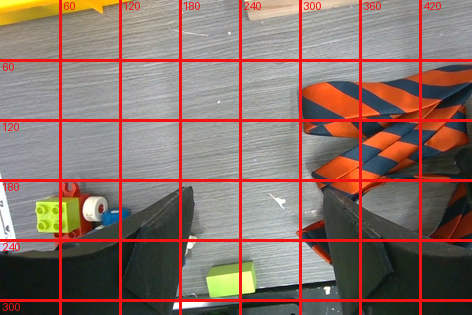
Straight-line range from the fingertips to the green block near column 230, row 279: 192 mm.
